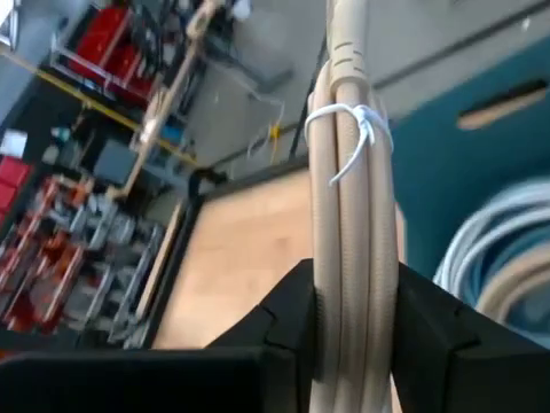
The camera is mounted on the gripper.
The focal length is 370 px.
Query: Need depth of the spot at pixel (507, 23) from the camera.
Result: About 1.52 metres from the camera.
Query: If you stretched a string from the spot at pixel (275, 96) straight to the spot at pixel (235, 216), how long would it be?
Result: They're about 2.54 metres apart.
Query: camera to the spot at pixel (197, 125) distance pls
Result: Around 4.54 metres.
